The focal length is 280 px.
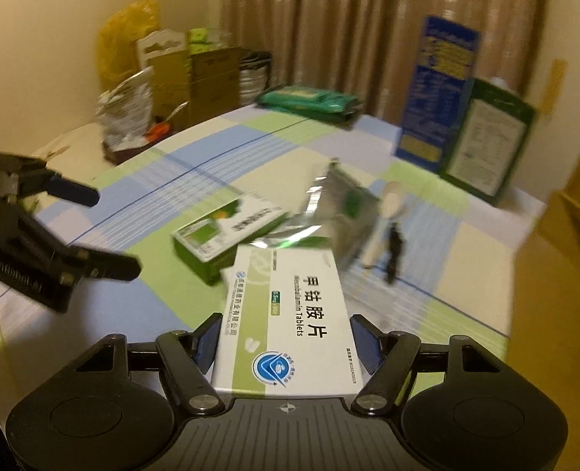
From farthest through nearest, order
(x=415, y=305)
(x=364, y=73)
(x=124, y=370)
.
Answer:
(x=364, y=73), (x=415, y=305), (x=124, y=370)

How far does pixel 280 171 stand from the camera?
0.418 metres

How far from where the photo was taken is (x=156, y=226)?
31.0 cm

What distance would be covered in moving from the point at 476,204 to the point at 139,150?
3.402 ft

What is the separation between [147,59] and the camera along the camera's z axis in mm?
1082

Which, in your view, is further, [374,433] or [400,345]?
[400,345]

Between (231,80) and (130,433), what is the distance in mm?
1477

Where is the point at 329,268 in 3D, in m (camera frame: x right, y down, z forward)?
(0.021, 0.017, 0.149)

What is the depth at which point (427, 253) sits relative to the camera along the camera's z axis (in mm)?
318

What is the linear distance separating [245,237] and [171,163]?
23.6 cm

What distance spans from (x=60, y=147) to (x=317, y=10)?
1.520m

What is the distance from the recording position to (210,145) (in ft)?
1.532

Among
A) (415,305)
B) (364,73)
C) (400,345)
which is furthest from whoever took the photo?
(364,73)

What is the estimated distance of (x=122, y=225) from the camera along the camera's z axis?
0.999 feet

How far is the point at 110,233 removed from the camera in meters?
0.292

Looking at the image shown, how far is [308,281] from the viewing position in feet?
0.466

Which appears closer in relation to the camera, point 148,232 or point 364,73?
point 148,232

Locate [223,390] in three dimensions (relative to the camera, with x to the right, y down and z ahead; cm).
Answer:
(-2.7, 6.1, 10.0)

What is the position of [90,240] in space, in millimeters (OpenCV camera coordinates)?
(-234, 3, 279)

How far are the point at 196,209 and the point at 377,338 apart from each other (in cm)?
28.9

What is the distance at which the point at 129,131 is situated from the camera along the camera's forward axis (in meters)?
0.965

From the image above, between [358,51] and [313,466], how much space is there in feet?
5.107

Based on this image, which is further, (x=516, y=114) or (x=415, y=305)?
(x=516, y=114)
